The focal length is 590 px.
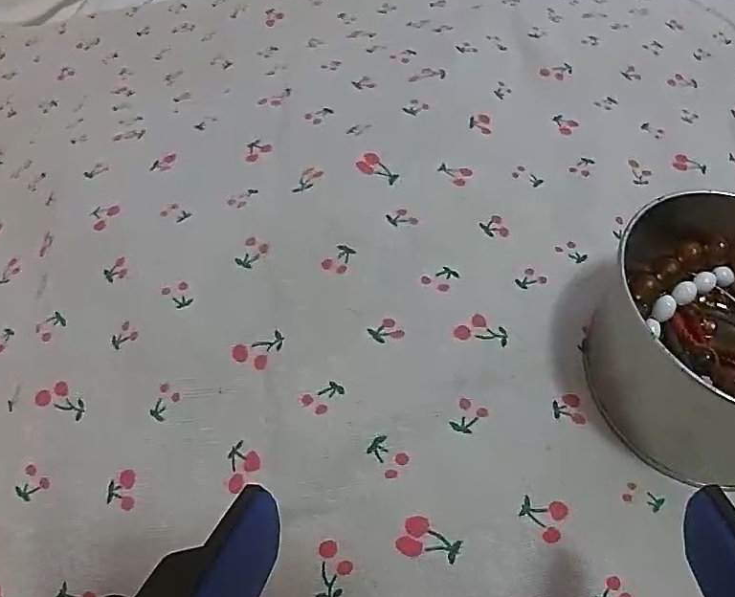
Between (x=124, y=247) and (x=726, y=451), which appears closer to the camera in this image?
(x=726, y=451)

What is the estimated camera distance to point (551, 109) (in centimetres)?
28.7

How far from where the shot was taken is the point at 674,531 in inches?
6.01

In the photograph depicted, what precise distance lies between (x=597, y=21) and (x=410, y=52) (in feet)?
0.434

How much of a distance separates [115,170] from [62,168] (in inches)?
1.44

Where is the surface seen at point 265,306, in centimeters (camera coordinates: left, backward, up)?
(3.7, -21.2, -0.3)

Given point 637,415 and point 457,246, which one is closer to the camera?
point 637,415

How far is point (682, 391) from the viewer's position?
14.6cm

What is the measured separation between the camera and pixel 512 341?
202mm

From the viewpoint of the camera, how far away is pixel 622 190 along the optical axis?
252mm

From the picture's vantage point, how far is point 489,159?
262mm

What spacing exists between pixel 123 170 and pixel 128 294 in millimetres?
79

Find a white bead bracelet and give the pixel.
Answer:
(701,297)

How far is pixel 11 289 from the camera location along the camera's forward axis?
23.6cm

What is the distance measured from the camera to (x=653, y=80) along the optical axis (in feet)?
0.988

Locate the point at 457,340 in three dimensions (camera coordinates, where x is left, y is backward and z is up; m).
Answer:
(-0.031, -0.203, -0.014)

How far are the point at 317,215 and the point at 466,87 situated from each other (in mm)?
121
